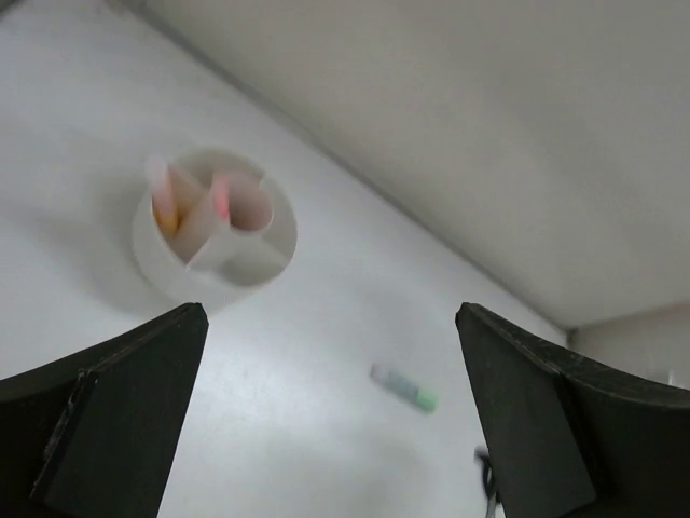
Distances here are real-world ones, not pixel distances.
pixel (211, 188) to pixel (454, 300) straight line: 50.1 centimeters.
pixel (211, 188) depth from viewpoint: 36.7 centimeters.
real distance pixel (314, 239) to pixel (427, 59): 27.1 centimeters.
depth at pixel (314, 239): 58.3 centimeters.
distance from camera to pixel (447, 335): 69.9 centimeters.
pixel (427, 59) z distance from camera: 52.6 centimeters.
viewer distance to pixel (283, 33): 53.8 centimeters.
